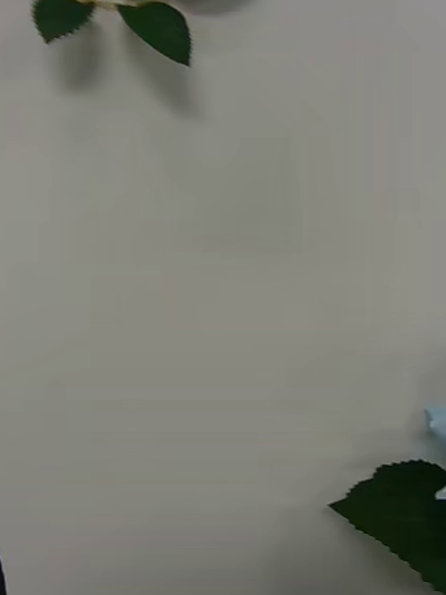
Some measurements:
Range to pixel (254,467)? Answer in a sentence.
Pixel (254,467) sits about 28.0 cm away.

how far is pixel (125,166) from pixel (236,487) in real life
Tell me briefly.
Roughly 18.5 cm in a straight line.

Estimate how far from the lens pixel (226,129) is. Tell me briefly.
Roughly 29.1 cm.

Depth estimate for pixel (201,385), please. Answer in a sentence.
It's about 27.8 cm away.

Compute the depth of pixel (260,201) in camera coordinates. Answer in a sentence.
I'd say 29.2 cm.

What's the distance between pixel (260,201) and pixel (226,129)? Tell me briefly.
~4.5 cm

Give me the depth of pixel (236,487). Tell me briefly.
Depth: 27.7 cm.

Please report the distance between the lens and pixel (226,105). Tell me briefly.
29.2 cm or so.

